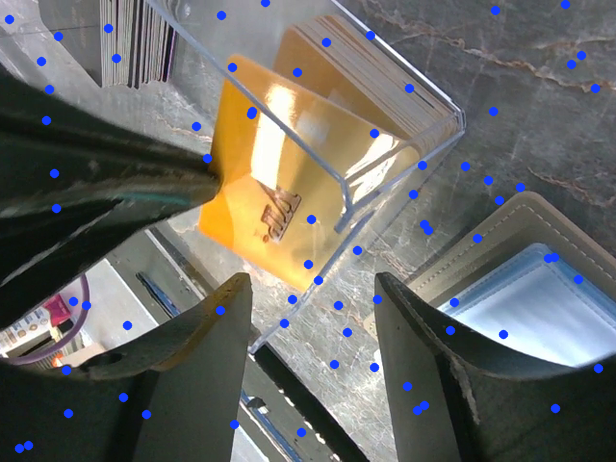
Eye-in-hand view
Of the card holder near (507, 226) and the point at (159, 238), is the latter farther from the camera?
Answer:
yes
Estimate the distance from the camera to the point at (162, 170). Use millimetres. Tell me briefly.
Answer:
About 116 millimetres from the camera.
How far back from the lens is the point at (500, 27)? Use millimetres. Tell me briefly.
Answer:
Close to 108 millimetres.
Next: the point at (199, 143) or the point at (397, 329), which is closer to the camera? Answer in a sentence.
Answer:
The point at (397, 329) is nearer.
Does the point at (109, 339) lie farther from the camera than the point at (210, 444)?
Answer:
yes
